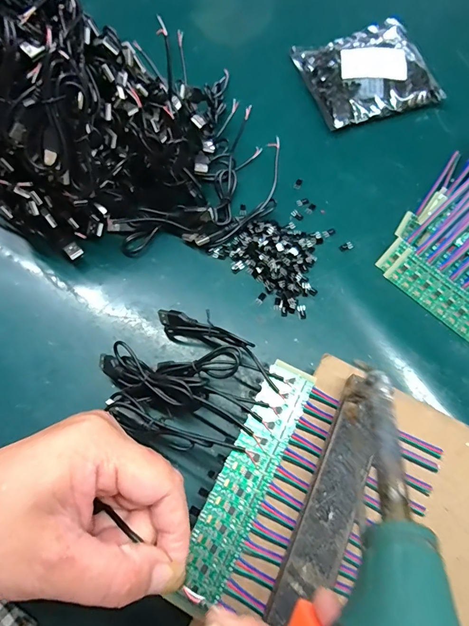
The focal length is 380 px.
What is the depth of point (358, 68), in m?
0.43
